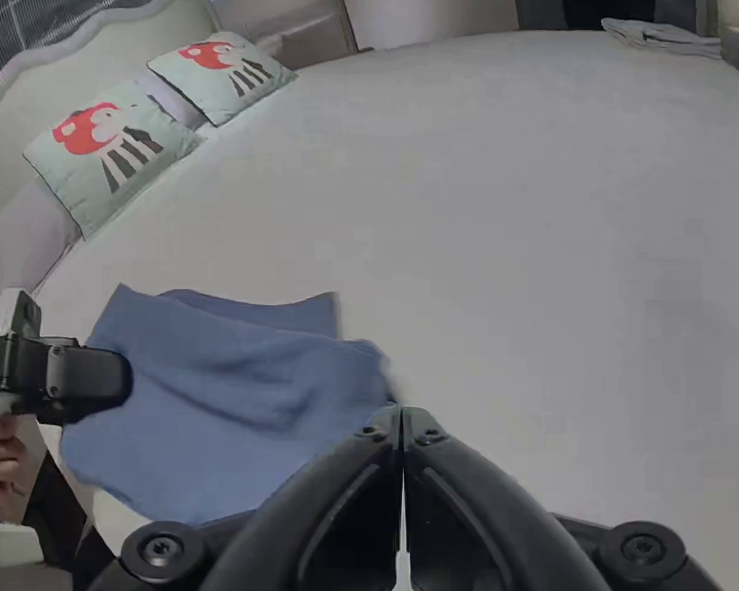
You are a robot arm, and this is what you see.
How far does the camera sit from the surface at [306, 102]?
about 29.8 inches

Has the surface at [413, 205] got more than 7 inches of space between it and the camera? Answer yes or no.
yes

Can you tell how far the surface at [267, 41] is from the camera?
about 64.4 inches

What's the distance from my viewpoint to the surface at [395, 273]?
about 10.3 inches

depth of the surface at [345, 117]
about 22.3 inches

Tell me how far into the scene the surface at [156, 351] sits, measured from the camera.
about 11.6 inches

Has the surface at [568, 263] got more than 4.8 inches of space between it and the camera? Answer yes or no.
yes

